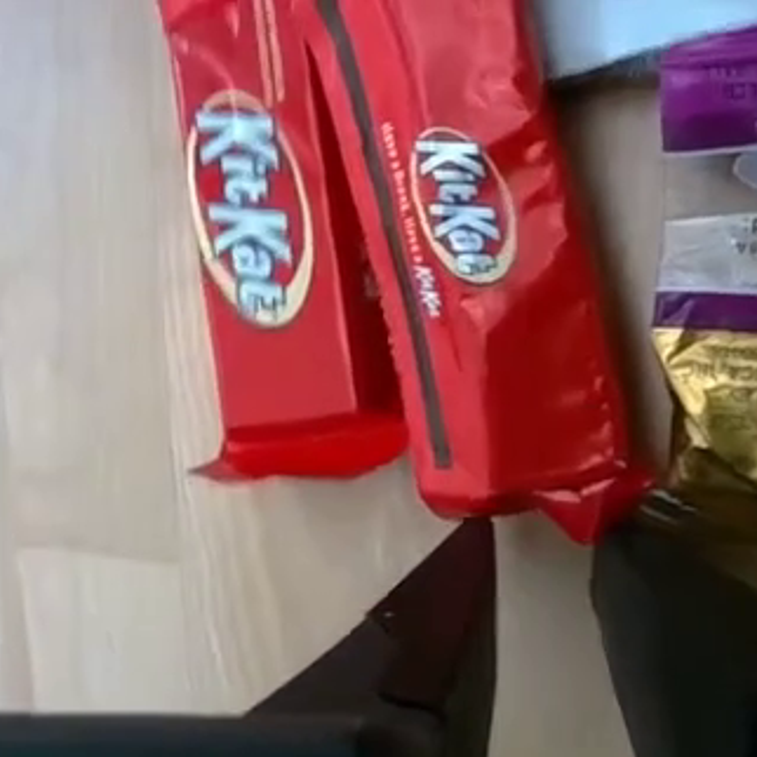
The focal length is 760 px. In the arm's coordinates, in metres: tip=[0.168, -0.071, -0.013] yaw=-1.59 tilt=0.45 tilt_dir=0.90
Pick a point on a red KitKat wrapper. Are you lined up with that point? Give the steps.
Red KitKat wrapper: pixel (429, 74)
Spot straight below the gripper: (550, 549)
Gap right in the image ≈ -0.011 m
Gap up in the image ≈ 0.065 m
Image right, in the arm's axes = (cos(yaw), sin(yaw)) = (cos(-1.59), sin(-1.59)) = (-0.019, -1.000)
Image up, in the arm's axes = (-sin(yaw), cos(yaw)) = (1.000, -0.019)
Move = gap right * image right + gap up * image up = -0.011 * (-0.019, -1.000) + 0.065 * (1.000, -0.019) = (0.065, 0.010) m
Target = tip + move = (0.168, -0.071) + (0.065, 0.010) = (0.233, -0.061) m
Distance to move = sqrt(0.065^2 + 0.010^2) = 0.066 m
Lined up (within 0.02 m)? 0.066 >= 0.02, so no
